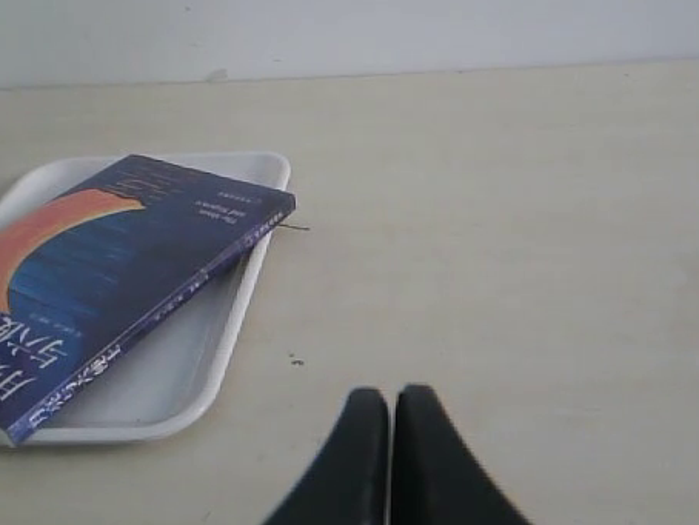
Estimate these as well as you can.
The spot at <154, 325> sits 39.8 centimetres from the camera.
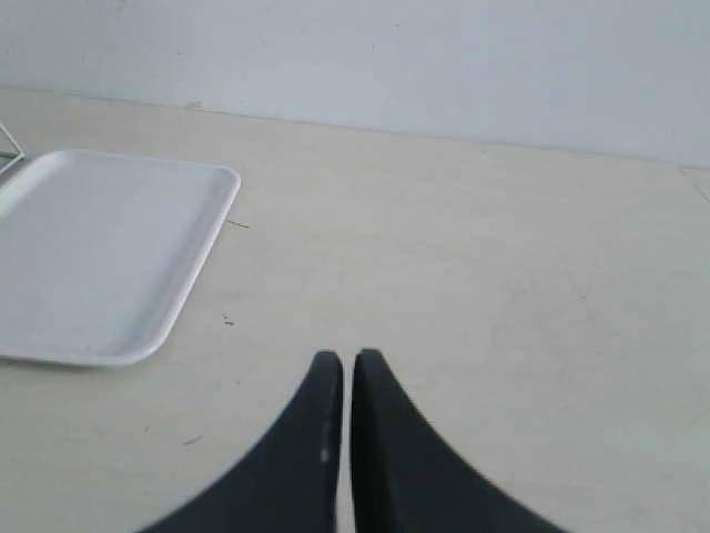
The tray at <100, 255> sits 42.2 centimetres from the camera.
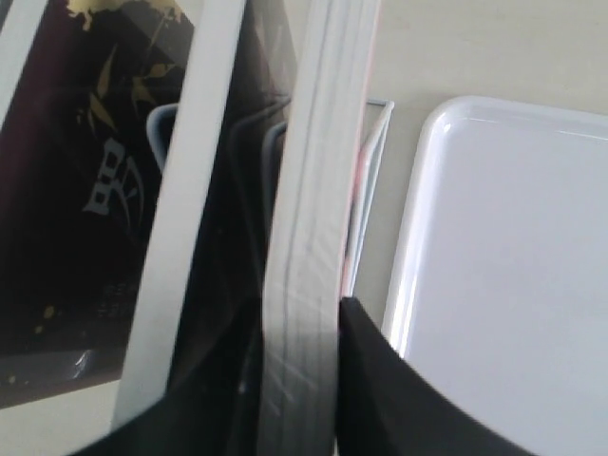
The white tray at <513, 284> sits 29.1 centimetres from the camera.
